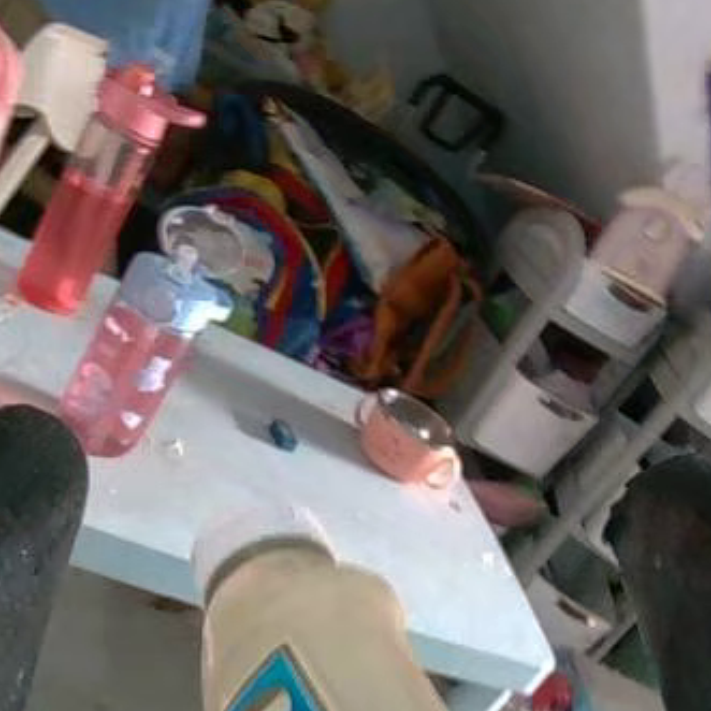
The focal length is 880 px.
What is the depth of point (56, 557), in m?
0.089
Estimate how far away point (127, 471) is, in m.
0.781
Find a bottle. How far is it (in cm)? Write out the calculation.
Position in the image: (104, 177)
Opposite edges: (24, 295), (160, 91)
Apparent size = sqrt((160 - 24)^2 + (295 - 91)^2) = 245 px
True size ≈ 25.5 cm
Depth = focal length * true size / apparent size = 880 * 25.5 / 245 = 91.6 cm
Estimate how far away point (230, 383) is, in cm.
104.7
